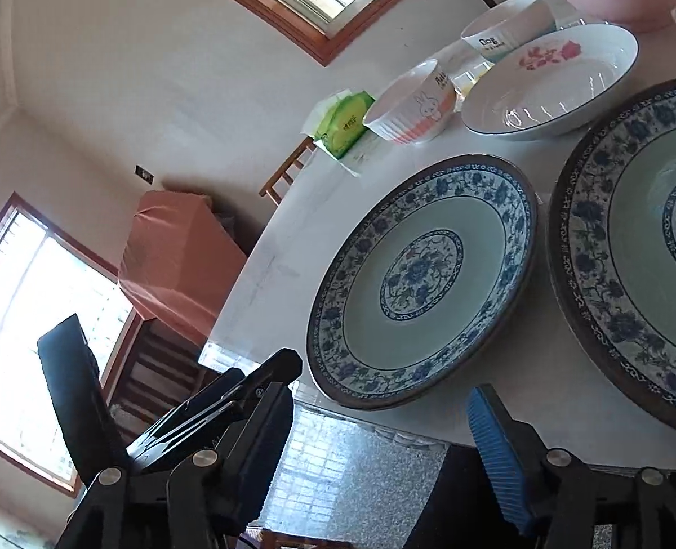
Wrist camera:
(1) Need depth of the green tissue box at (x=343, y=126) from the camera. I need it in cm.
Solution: roughly 58.1 centimeters
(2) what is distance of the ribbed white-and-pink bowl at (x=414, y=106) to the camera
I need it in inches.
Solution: roughly 11.9 inches
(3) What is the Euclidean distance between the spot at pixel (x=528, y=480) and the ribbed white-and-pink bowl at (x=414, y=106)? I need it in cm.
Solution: roughly 32.3 centimeters
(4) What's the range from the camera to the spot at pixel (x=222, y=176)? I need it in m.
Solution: roughly 2.218 meters
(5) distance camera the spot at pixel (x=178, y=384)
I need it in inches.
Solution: roughly 103.9 inches
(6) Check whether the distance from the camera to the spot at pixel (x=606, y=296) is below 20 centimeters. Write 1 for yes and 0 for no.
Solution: 1
